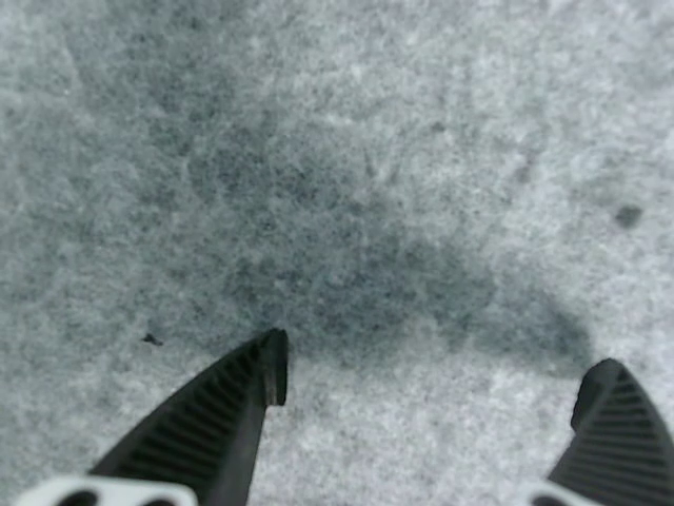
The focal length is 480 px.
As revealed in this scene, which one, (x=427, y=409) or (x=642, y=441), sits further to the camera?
(x=427, y=409)

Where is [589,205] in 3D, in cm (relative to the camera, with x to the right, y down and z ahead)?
(6.1, -1.0, 11.3)

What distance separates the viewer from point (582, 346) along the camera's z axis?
0.383ft

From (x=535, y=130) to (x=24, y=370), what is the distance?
140mm

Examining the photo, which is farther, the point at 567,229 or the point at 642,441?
the point at 567,229

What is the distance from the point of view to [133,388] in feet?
0.403

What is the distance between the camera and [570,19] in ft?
0.356

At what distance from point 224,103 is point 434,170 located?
0.052 meters

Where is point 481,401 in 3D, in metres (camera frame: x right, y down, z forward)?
(0.038, 0.038, 0.119)

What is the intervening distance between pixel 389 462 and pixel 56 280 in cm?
9.6

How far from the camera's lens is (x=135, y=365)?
122mm

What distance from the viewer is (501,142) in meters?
0.112

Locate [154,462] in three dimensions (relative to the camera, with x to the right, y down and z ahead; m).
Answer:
(-0.029, 0.036, 0.080)

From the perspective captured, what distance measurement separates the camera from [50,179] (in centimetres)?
11.8

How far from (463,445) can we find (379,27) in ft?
0.339

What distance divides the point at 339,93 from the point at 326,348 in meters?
0.062

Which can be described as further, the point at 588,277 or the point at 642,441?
the point at 588,277

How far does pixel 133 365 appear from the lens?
0.400ft

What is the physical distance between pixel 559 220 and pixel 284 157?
6.7 cm

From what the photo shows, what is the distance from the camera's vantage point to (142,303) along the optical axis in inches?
4.74

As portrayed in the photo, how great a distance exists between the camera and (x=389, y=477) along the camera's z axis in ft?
0.402
